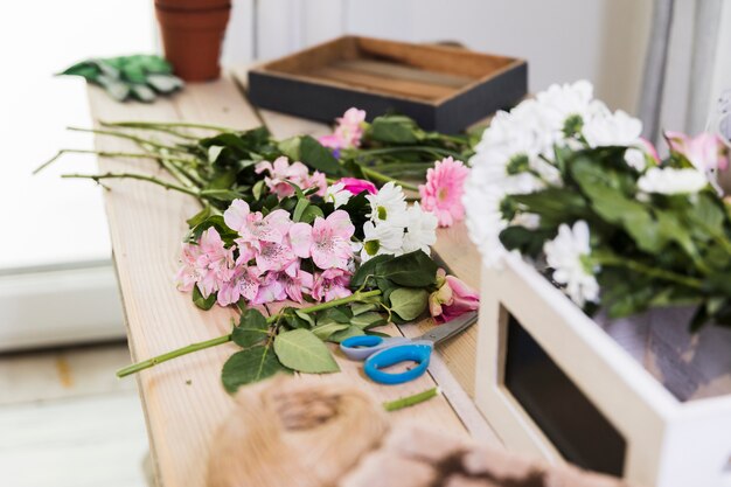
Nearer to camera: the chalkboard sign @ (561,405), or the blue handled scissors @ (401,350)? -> the chalkboard sign
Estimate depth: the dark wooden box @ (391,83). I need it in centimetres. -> approximately 215 centimetres
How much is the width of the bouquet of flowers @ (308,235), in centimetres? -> approximately 25 centimetres
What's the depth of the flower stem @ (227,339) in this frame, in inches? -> approximately 57 inches
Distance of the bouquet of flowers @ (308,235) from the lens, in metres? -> approximately 1.51 metres
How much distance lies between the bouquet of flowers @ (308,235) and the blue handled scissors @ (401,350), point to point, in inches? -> approximately 7 inches
